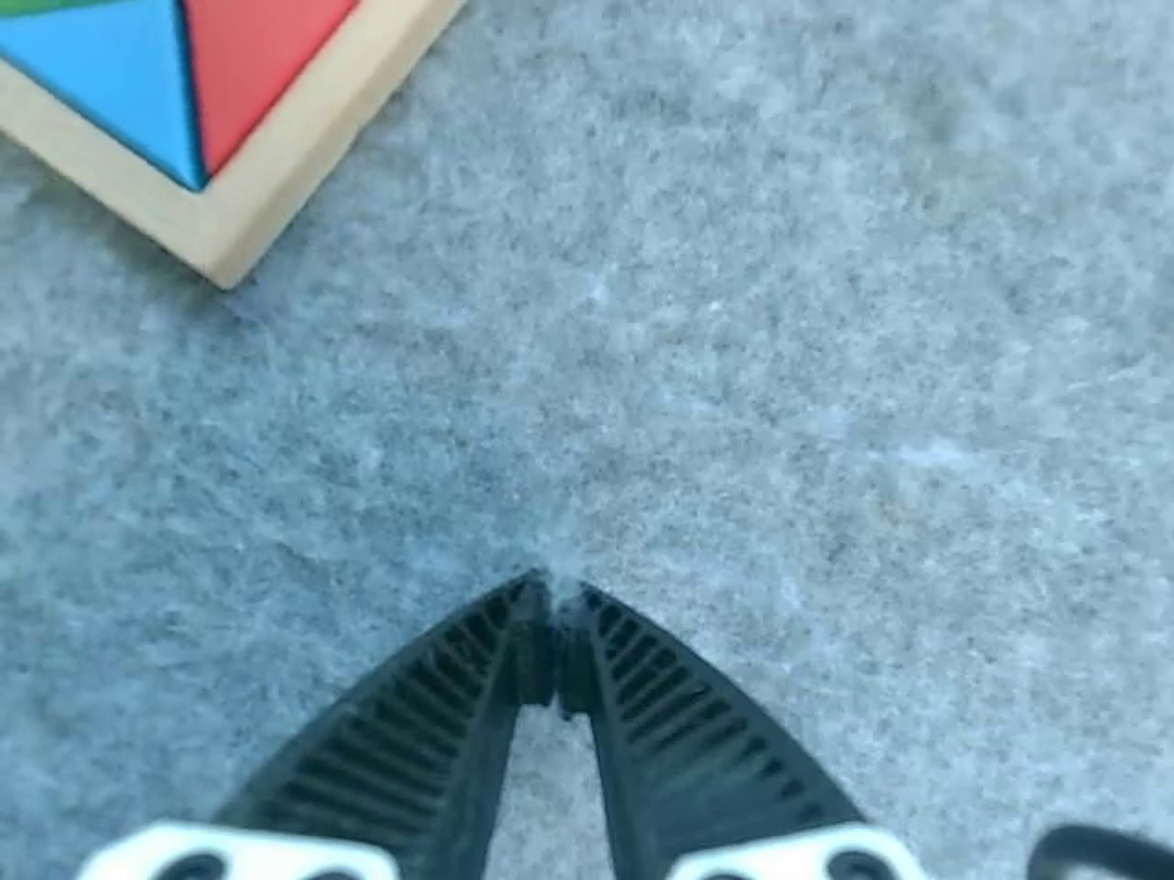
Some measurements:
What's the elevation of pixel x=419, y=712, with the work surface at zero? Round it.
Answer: Its height is 4 centimeters.
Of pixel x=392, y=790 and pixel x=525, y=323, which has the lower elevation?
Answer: It's pixel x=525, y=323.
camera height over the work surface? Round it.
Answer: It's 14 centimeters up.
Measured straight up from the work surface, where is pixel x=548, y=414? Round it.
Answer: Its height is 0 centimeters.
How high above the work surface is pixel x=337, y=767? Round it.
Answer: Its height is 5 centimeters.
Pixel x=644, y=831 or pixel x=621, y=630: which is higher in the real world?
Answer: It's pixel x=644, y=831.
